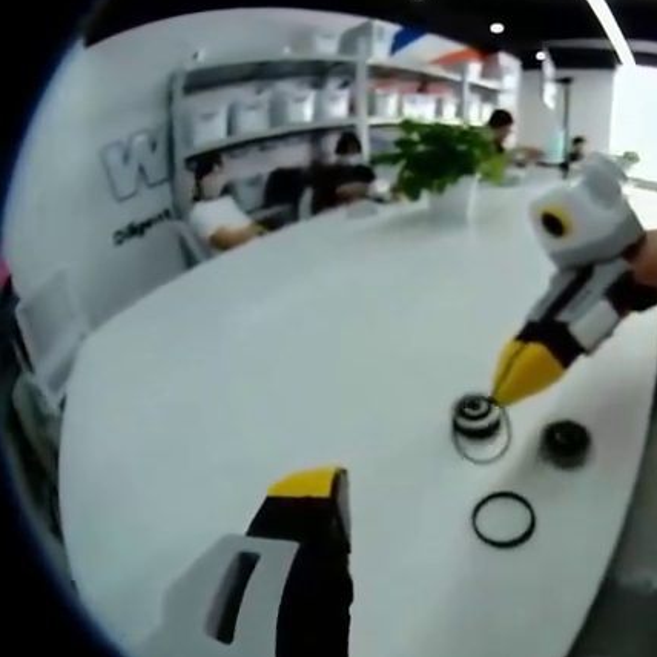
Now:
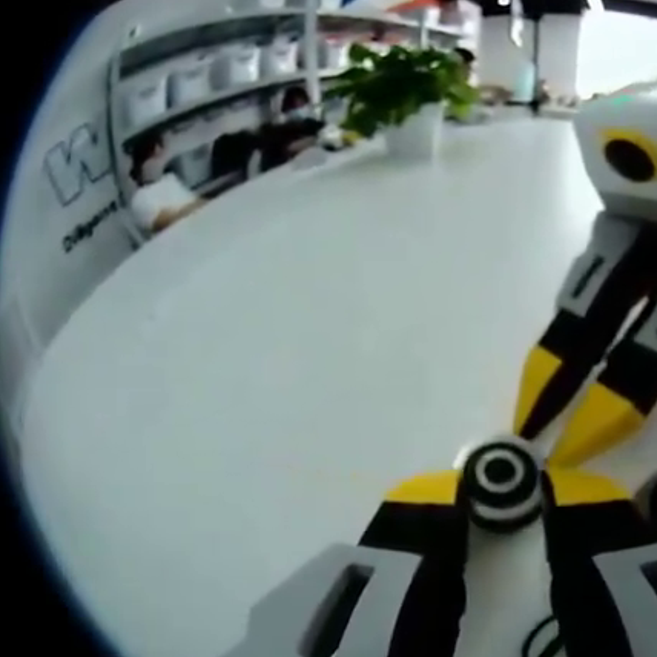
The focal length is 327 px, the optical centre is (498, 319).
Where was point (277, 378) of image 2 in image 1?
[355, 365]
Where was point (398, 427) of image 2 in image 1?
[427, 392]
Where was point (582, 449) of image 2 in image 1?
[513, 398]
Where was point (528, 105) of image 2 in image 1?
[559, 166]
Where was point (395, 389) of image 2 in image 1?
[428, 374]
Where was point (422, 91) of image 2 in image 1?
[461, 165]
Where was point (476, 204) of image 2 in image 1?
[494, 268]
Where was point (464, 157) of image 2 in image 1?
[492, 223]
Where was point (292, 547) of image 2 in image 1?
[358, 444]
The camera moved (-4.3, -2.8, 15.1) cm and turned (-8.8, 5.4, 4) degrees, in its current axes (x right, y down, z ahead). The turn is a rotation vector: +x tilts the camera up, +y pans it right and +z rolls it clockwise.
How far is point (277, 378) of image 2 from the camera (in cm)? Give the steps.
In image 1: (355, 365)
Lens distortion: too large to triangulate
Estimated depth ≈ 18.0 cm
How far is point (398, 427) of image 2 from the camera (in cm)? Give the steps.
In image 1: (427, 392)
Lens distortion: too large to triangulate
Estimated depth ≈ 16.0 cm
